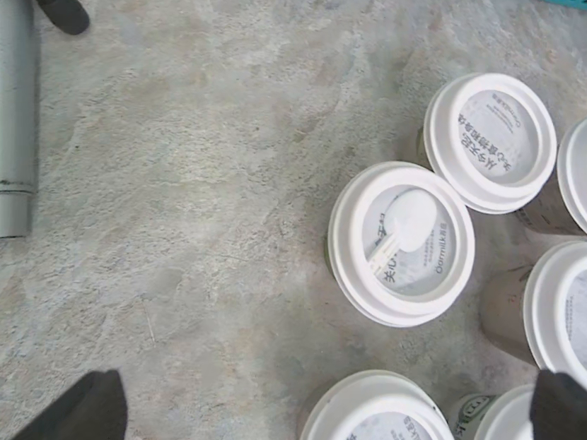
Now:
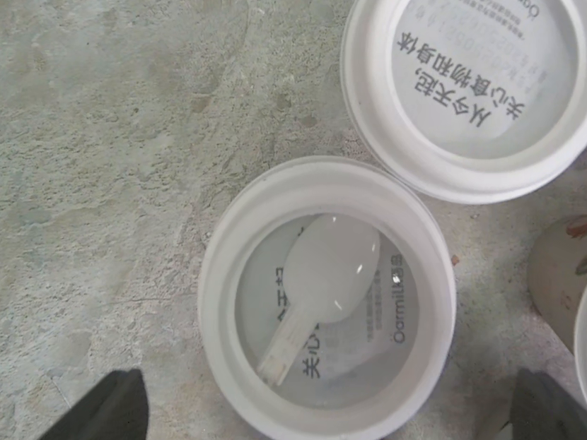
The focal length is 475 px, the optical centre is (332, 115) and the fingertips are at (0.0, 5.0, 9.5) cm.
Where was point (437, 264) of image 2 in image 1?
[468, 231]
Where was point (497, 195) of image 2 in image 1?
[498, 206]
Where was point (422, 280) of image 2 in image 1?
[460, 237]
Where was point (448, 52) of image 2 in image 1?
[478, 130]
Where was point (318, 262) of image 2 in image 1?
[407, 214]
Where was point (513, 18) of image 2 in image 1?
[510, 123]
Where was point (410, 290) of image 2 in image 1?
[451, 242]
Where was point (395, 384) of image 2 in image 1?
[436, 290]
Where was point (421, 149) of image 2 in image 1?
[468, 168]
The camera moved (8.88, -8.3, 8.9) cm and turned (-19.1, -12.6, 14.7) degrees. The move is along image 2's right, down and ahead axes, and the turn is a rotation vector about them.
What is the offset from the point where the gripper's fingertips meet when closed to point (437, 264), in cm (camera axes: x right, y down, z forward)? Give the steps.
Match in image 1: (468, 231)
Lens distortion: small
With the camera's turn undone = (468, 231) rotated by (19.1, 12.6, -14.7) degrees = (595, 19)
Disparity in y = 19 - 264 = -245 px
Pixels from centre = 19 - 115 = -96 px
Depth = (focal length × move down - pixels from centre × move ahead) / disparity = (475 × (-8.3) - (-96) × 8.9) / (-245) = (-3942.5 - (-854.4)) / (-245) = -3088.1 / (-245) = 12.6 cm
Right of the camera ≈ 2.8 cm
Down from the camera ≈ 3.7 cm
Offset = (right, down, depth) - fingertips = (2.8, 3.7, 12.6) - (0.0, 5.0, 9.5) = (2.8, -1.3, 3.1) cm
Between the fingers? no
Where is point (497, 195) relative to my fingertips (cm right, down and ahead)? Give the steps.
Match in image 1: (498, 206)
Lens distortion: small
With the camera's turn undone = (498, 206) rotated by (19.1, 12.6, -14.7) degrees = (628, -17)
Disparity in y = -17 - 195 = -212 px
Pixels from centre = -17 - 115 = -132 px
Depth = (focal length × move down - pixels from centre × move ahead) / disparity = (475 × (-8.3) - (-132) × 8.9) / (-212) = (-3942.5 - (-1174.8)) / (-212) = -2767.7 / (-212) = 13.1 cm
Right of the camera = (x - centre x) × depth / focal length = (497 - 332) × 13.1 / 475 = 4.6 cm
Down from the camera = (y - centre y) × depth / focal length = (195 - 115) × 13.1 / 475 = 2.2 cm
Offset = (right, down, depth) - fingertips = (4.6, 2.2, 13.1) - (0.0, 5.0, 9.5) = (4.6, -2.8, 3.6) cm
Between the fingers? no
